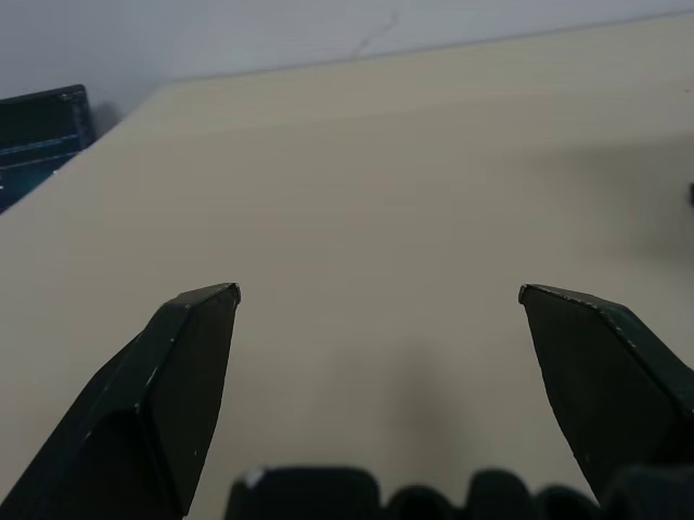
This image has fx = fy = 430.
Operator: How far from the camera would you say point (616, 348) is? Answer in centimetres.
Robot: 6.9 centimetres
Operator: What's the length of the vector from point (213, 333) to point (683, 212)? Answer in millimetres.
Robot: 235 millimetres
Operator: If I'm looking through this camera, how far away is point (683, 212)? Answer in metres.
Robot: 0.210 metres
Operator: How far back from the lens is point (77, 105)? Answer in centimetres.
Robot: 68.5 centimetres
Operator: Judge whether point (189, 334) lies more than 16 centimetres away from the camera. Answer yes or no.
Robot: No
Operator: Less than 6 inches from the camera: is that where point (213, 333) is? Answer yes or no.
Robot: Yes
